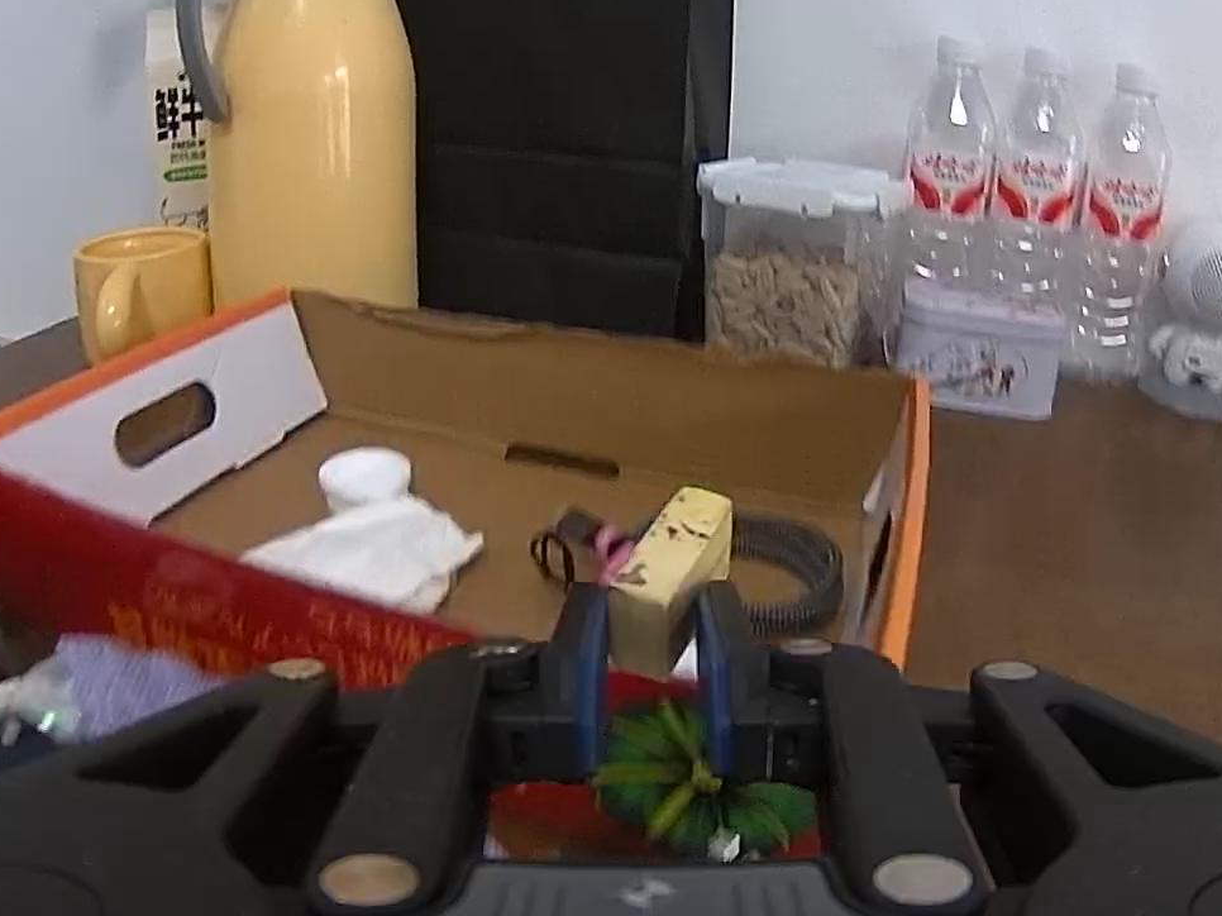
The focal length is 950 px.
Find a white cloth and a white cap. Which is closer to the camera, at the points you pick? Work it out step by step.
White cloth: pixel (372, 552), depth ~ 34.7 cm
White cap: pixel (362, 478), depth ~ 39.5 cm
Depths: 34.7 < 39.5
Answer: white cloth
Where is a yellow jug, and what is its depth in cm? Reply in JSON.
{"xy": [315, 103], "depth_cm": 50.9}
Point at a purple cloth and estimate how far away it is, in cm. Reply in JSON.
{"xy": [125, 678], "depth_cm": 18.7}
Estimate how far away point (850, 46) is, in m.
0.64
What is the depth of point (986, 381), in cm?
54.9
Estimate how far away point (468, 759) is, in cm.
7.5
